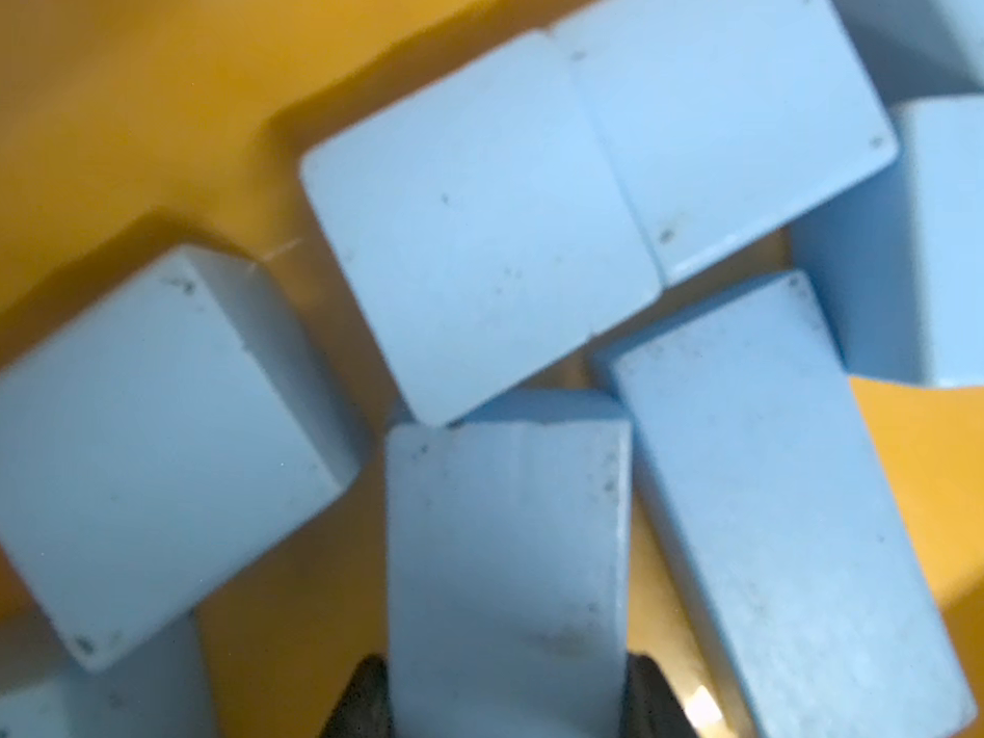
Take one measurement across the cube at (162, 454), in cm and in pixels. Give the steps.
True size ≈ 2.8 cm
Opposite edges: (68, 324), (243, 566)
Size in pixels = √((243 − 68)² + (566 − 324)²) = 299 px
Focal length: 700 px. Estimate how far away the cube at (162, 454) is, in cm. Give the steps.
Distance = focal length × true size / size in pixels = 700 × 2.8 / 299 = 6.6 cm
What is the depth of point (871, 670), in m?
0.088
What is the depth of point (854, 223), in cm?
8.7
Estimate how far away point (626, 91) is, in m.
0.074
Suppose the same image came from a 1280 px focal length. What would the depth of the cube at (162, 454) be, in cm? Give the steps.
Distance = focal length × true size / size in pixels = 1280 × 2.8 / 299 = 12.0 cm
